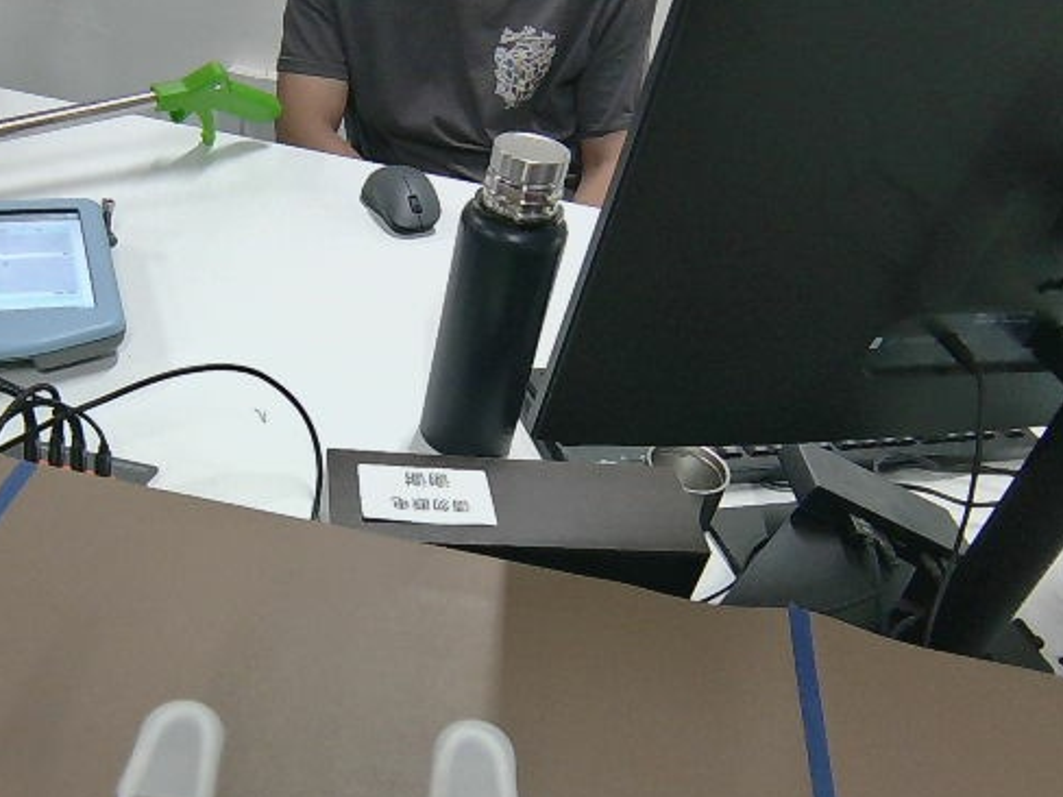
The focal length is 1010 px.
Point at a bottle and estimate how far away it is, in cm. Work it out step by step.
Pixel: (510, 238)
Endpoints: (447, 285), (545, 305)
Apparent size = sqrt((545 - 447)**2 + (305 - 285)**2) = 100 px
Actual size ~ 6.6 cm
Depth = focal length * actual size / apparent size = 1010 * 6.6 / 100 = 66.7 cm
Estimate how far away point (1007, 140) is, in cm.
45.9
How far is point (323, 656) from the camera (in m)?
0.450
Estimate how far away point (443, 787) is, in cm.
22.9
